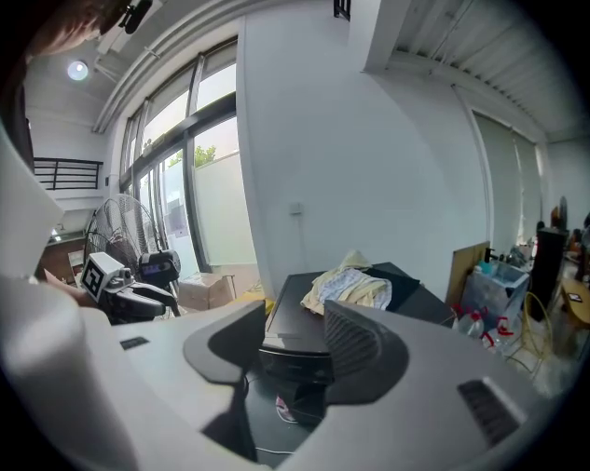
Is the surface at [273, 112] further away from the camera than the surface at [252, 251]?
No

In terms of depth, which comes first from the camera: the machine at [308, 332] or the surface at [221, 195]?
The machine at [308, 332], I think.

For the surface at [406, 311] and the surface at [189, 184], whose distance to the camera is larger?
The surface at [189, 184] is the farther one.

Estimate the camera's range to the surface at [261, 160]. Give it in inches.
About 39.0 inches from the camera.

Give the depth of the surface at [249, 182] relative to the camera. Give it in inches.
The surface at [249, 182] sits about 40.1 inches away.

how far between the surface at [252, 251] and the machine at [308, 332]
Give it in inches.
Roughly 48.5 inches.

